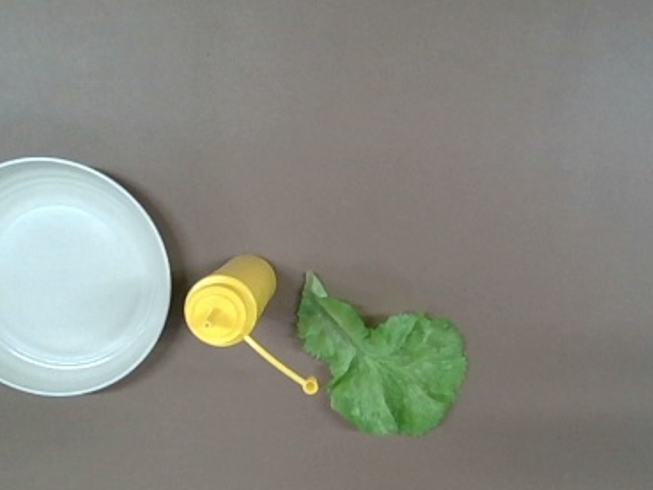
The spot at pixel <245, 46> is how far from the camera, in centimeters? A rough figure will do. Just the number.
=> 56
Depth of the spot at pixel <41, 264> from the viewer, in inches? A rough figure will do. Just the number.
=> 23
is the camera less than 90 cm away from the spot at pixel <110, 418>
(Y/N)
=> Y
